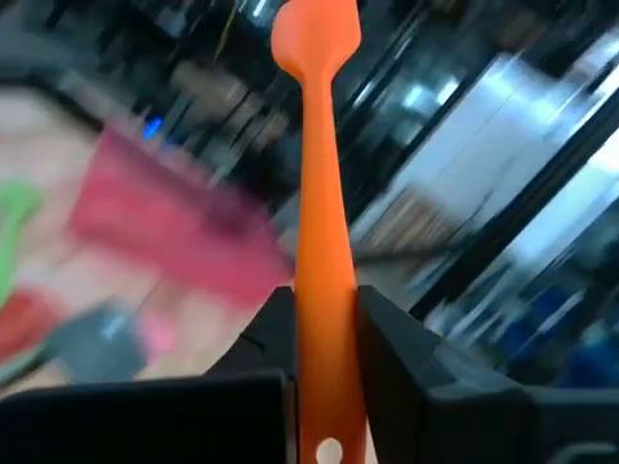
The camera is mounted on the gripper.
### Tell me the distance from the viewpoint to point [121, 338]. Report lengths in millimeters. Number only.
348

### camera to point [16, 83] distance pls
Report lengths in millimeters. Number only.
587

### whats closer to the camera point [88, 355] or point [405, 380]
point [405, 380]

